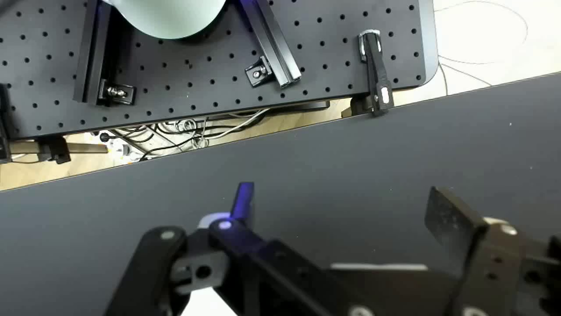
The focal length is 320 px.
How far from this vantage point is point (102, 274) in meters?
0.453

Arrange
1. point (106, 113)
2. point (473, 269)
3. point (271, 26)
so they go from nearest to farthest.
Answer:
point (473, 269), point (271, 26), point (106, 113)

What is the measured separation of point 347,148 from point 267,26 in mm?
192

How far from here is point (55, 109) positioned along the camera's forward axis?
1.468 feet

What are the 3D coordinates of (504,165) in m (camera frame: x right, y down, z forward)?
(0.304, 0.009, 0.441)

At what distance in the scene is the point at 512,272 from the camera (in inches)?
3.40

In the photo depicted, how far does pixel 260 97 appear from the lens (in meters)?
0.445

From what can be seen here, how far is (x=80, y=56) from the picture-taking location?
1.393 feet

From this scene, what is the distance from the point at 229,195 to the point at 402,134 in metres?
0.250

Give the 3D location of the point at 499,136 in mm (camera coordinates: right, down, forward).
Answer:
(296, -32, 438)

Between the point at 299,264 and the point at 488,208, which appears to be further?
the point at 488,208

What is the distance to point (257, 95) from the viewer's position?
43.9cm

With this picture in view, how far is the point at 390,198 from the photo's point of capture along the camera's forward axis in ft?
1.456

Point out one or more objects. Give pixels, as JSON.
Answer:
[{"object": "cloth", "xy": [205, 305]}]

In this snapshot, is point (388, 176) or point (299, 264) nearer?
point (299, 264)

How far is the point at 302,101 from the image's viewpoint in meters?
0.443

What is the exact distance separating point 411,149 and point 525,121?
15.8 centimetres

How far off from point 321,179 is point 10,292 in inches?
18.41
